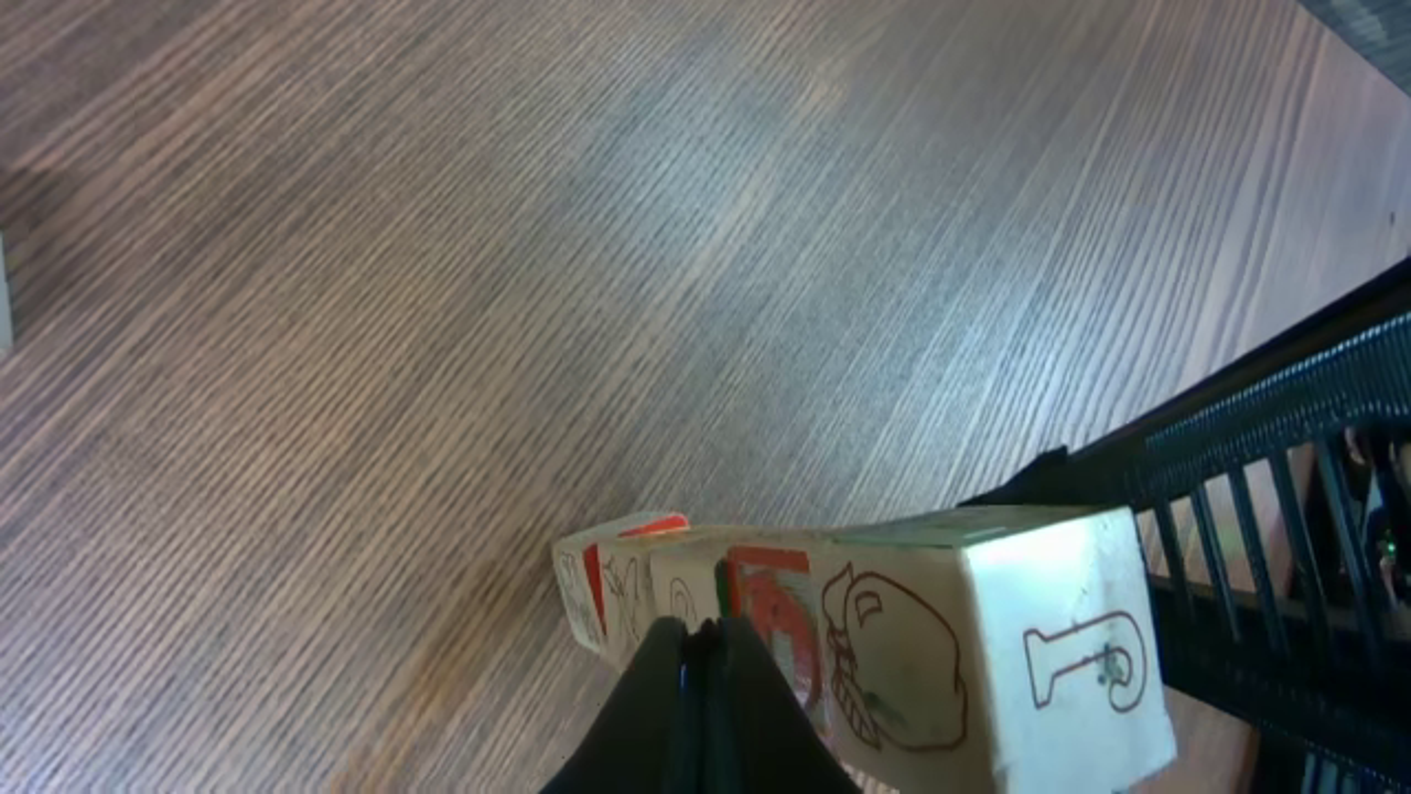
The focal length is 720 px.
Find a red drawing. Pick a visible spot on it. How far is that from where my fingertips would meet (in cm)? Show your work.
Where the fingertips would meet: at (699, 652), depth ≈ 9.5 cm
Red drawing: at (894, 684), depth ≈ 8.4 cm
Forward = object depth - fingertip depth = 8.4 - 9.5 = -1.1 cm
Right of the fingertips ≈ 2.3 cm
Down from the fingertips ≈ 0.0 cm
Total distance = √(forward² + right² + down²) = √((-1.1)² + 2.3² + 0.0²) = 2.5 cm
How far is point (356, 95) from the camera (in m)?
0.197
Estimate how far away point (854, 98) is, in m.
0.280
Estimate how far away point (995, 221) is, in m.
0.308
